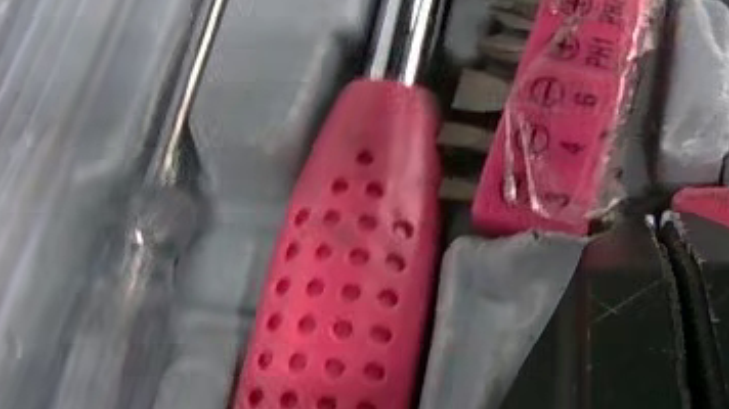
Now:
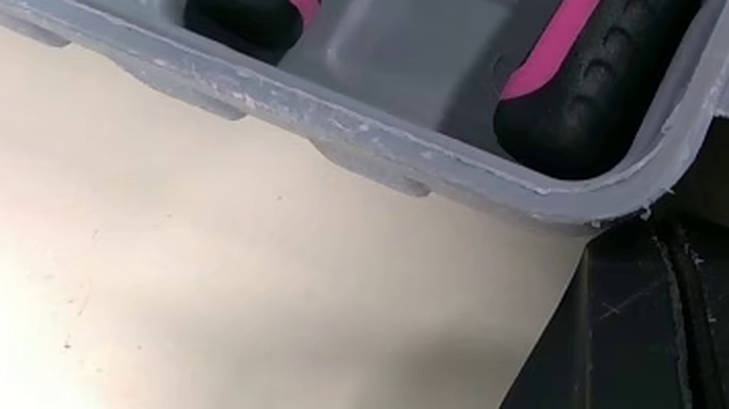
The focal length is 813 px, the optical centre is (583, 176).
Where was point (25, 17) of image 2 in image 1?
out of view
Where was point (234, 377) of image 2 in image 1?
out of view
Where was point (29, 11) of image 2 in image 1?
out of view
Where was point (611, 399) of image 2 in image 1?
on the gripper
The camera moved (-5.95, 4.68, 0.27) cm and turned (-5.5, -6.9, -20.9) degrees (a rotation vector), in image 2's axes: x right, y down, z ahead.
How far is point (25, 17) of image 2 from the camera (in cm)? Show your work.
In image 1: out of view, so can't triangulate
Estimated depth ≈ 9.0 cm
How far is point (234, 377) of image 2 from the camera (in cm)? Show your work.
In image 1: out of view, so can't triangulate
Estimated depth ≈ 9.5 cm
